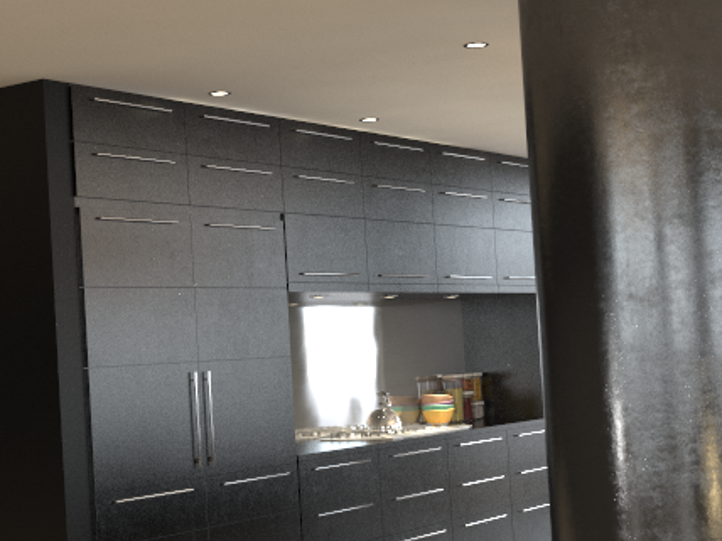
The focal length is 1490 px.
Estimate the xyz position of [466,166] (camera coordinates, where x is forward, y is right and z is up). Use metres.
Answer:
(9.01, 0.64, 0.63)

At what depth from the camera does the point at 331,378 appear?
29.1 feet

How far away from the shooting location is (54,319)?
20.2 ft

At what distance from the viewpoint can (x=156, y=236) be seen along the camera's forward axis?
6.67m

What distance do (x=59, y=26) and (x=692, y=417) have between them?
2.60 m

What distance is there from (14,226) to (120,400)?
2.82ft

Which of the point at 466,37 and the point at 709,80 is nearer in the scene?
the point at 709,80

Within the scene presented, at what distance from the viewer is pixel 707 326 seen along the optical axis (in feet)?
14.3

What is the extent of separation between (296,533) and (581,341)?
3.24 meters

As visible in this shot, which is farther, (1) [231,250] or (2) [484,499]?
(2) [484,499]

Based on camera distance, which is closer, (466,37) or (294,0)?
(294,0)

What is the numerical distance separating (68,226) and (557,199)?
2528 mm

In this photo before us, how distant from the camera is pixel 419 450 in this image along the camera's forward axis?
8323mm

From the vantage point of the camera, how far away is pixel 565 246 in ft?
14.7

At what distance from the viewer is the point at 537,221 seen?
4.58 metres

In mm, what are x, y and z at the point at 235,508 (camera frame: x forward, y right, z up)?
(6961, -588, -1116)

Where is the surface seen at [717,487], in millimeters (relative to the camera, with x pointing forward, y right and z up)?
(4342, 1048, -640)

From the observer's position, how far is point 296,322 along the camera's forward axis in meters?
8.62

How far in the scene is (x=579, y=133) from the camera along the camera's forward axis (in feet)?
14.6

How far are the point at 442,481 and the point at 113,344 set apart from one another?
2756 millimetres

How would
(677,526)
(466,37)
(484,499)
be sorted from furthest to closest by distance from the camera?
1. (484,499)
2. (466,37)
3. (677,526)

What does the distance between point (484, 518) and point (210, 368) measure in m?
2.65

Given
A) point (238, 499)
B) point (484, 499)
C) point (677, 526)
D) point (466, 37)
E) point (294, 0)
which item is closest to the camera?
point (677, 526)
